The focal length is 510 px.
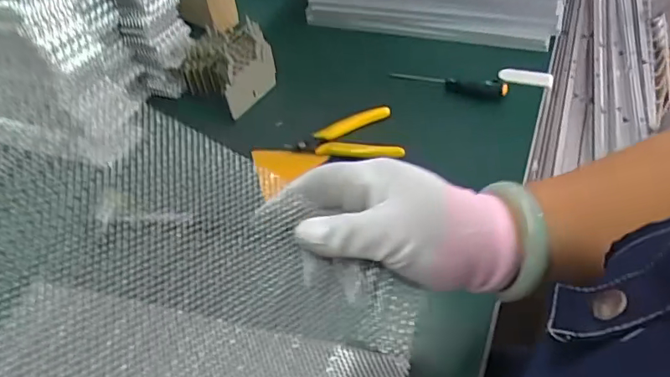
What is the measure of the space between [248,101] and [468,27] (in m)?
0.300

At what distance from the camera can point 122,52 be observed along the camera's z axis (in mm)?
611

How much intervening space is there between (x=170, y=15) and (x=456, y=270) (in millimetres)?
502

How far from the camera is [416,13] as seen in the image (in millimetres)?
670

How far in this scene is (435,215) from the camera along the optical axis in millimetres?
276

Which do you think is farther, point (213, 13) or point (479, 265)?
point (213, 13)

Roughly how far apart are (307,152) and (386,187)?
269 mm

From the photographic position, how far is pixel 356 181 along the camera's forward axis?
0.941ft

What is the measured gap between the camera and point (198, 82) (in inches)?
24.52

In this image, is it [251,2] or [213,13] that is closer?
[213,13]

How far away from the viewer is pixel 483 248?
0.277m

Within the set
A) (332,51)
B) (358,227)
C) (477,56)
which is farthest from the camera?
(332,51)

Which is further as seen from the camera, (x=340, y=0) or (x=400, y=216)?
(x=340, y=0)

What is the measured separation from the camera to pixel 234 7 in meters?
0.719

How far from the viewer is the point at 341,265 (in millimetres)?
291

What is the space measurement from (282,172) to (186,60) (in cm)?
19.5

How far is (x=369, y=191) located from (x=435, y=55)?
483mm

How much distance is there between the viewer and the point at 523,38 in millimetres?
647

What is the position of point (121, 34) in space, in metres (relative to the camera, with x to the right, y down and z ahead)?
(-0.251, -0.181, 0.598)

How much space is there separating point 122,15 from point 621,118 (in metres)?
0.735

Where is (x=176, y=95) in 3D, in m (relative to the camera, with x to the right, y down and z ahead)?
(-0.199, -0.117, 0.638)

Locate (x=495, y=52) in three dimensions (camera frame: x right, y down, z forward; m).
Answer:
(0.212, -0.180, 0.674)

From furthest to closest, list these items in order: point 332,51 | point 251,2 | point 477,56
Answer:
point 251,2 → point 332,51 → point 477,56
